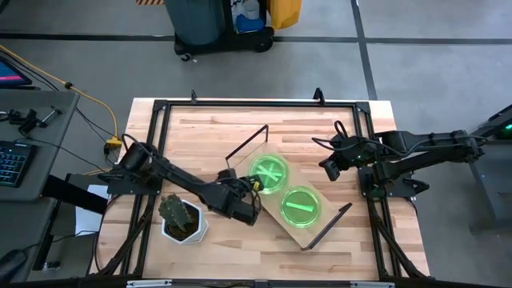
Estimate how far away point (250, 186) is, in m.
0.831
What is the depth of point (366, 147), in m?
0.668
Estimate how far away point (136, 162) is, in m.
0.672
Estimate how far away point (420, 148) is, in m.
0.679
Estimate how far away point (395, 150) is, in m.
0.666
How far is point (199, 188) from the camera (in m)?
0.688
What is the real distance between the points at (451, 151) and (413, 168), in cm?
11.9
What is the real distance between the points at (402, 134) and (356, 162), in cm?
14.3
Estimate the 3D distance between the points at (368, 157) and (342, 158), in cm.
10.0
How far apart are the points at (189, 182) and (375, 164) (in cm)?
65.9
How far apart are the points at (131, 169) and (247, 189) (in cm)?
36.2
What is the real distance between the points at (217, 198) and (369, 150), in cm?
42.8
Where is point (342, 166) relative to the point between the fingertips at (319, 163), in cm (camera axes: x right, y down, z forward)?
5.2, 0.4, -7.4
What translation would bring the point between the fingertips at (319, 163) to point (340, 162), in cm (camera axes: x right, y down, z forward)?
4.3, -1.2, -8.8
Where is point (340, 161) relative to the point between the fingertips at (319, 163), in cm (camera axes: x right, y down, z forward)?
4.2, -1.4, -8.8
